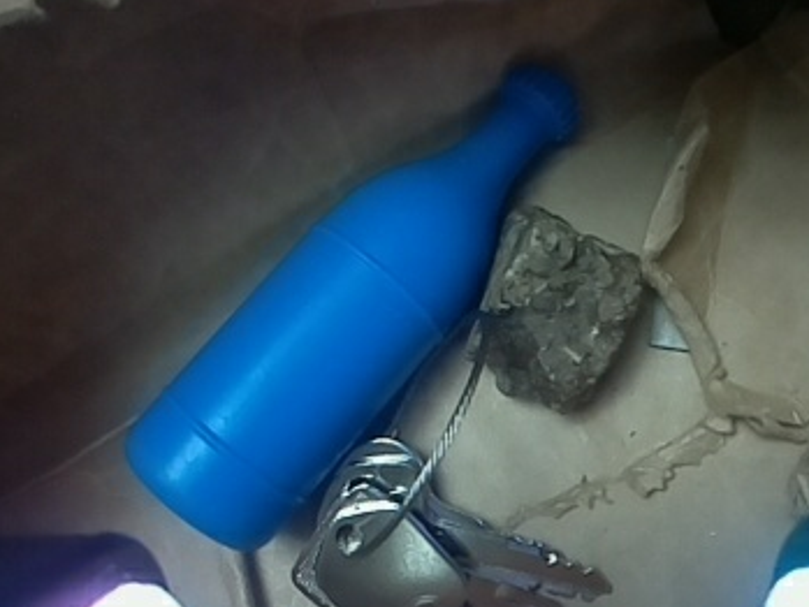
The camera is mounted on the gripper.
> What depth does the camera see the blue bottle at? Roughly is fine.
13 centimetres
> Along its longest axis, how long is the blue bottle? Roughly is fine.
11 centimetres
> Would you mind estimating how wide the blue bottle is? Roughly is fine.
3 centimetres
